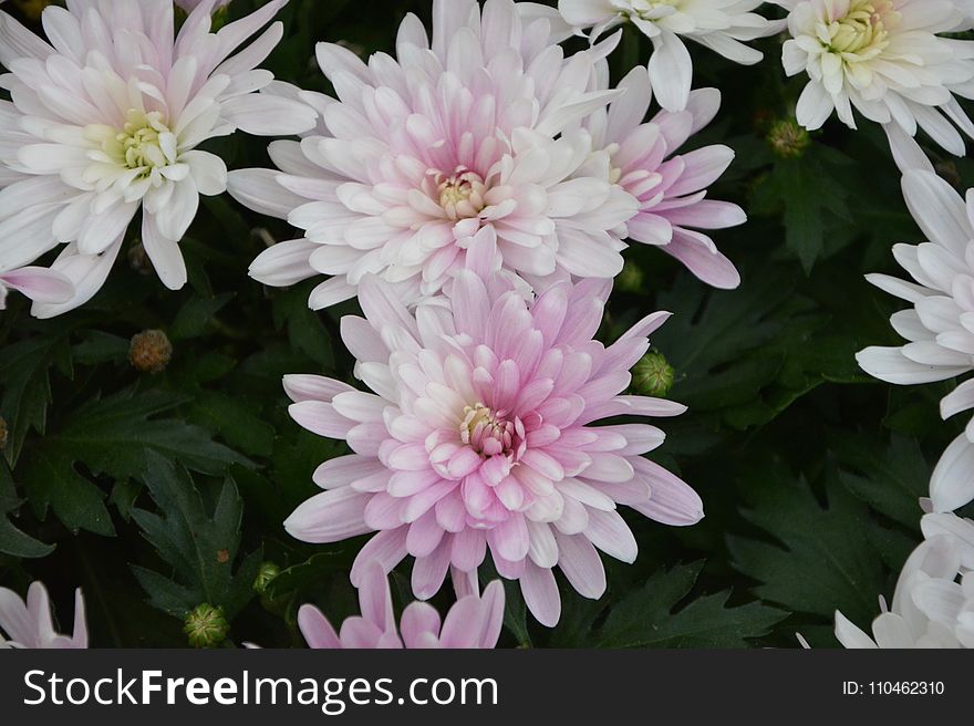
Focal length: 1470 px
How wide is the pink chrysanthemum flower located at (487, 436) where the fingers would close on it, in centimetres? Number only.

6.7

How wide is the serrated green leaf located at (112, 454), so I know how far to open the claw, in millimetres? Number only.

33

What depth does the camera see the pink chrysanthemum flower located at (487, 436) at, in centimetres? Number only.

24.2

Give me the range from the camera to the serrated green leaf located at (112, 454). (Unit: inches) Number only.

10.6

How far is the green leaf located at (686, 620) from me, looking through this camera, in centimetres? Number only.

26.1

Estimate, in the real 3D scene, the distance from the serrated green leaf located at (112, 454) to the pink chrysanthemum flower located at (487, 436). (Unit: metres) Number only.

0.074

